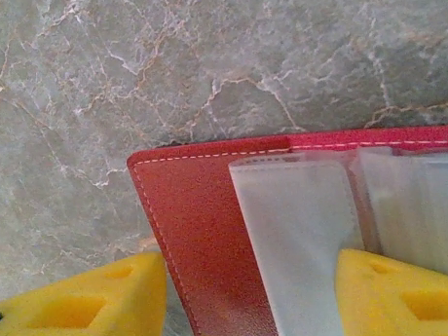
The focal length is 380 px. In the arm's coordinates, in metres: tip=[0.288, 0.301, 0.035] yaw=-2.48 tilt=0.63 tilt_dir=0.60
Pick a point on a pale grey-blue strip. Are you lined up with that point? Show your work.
Pale grey-blue strip: at (295, 229)
Spot straight below the gripper: (270, 245)
Error right in the picture ≈ 0.007 m
Error up in the picture ≈ 0.007 m
Picture right, in the arm's axes = (cos(yaw), sin(yaw)) = (cos(-2.48), sin(-2.48)) = (-0.789, -0.614)
Picture up, in the arm's axes = (-sin(yaw), cos(yaw)) = (0.614, -0.789)
Move = error right × picture right + error up × picture up = 0.007 × (-0.789, -0.614) + 0.007 × (0.614, -0.789) = (-0.001, -0.010) m
Target = tip + move = (0.288, 0.301) + (-0.001, -0.010) = (0.287, 0.291) m
Distance to move = √((-0.001)² + (-0.010)²) = 0.010 m
Lined up (within 0.02 m)? 0.010 < 0.02, so yes
